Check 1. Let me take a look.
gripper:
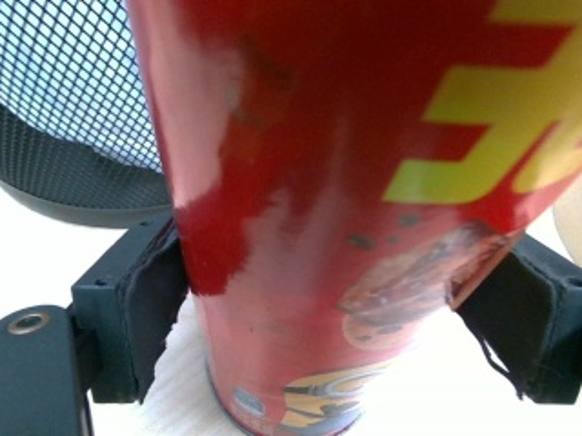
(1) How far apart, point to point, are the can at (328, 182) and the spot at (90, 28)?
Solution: 10.9 cm
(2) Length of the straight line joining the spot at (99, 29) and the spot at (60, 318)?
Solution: 9.2 cm
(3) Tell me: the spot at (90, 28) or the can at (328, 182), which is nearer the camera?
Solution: The can at (328, 182)
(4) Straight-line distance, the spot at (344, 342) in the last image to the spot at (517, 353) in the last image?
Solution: 3.6 cm
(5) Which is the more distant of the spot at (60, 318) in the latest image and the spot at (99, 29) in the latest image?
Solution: The spot at (99, 29) in the latest image
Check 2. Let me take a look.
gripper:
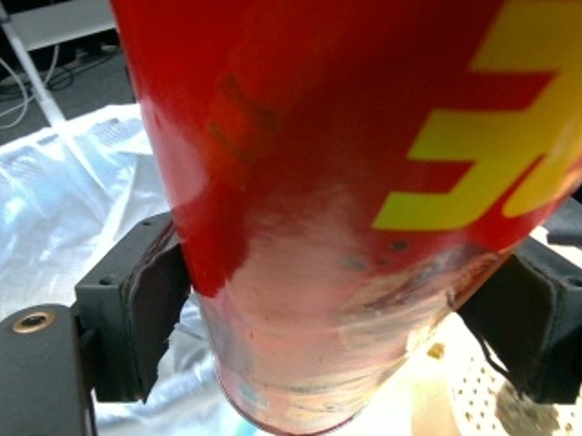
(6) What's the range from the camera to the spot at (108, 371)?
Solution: 7.1 cm
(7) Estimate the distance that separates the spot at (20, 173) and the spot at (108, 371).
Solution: 27.8 cm
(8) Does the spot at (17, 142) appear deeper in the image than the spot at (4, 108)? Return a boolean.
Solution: False
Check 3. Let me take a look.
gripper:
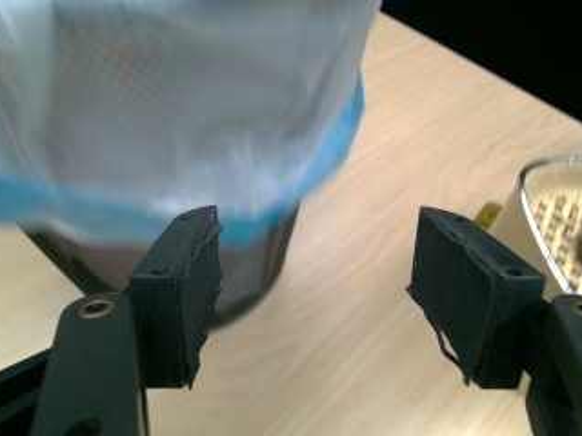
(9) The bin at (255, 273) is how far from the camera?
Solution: 29.4 cm
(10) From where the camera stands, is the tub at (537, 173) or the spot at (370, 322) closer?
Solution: The tub at (537, 173)
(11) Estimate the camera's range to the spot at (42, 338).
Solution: 30.5 cm
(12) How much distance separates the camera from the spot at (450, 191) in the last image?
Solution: 43.9 cm
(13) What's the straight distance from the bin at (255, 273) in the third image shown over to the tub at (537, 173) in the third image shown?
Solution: 21.7 cm
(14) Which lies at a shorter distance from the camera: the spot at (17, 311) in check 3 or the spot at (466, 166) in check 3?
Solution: The spot at (17, 311) in check 3
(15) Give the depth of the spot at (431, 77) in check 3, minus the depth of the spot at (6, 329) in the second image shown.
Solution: 51.5 cm
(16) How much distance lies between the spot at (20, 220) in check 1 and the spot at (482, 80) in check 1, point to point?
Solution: 22.2 cm
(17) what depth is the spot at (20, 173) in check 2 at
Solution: 28.6 cm
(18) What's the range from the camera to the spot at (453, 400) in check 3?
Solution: 30.5 cm
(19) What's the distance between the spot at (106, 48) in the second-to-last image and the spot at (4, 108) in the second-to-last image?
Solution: 64.1 cm
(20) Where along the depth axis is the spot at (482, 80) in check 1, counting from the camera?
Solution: 3.4 cm
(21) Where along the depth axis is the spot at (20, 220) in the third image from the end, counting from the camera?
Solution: 19.5 cm
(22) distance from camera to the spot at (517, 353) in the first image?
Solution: 7.8 cm
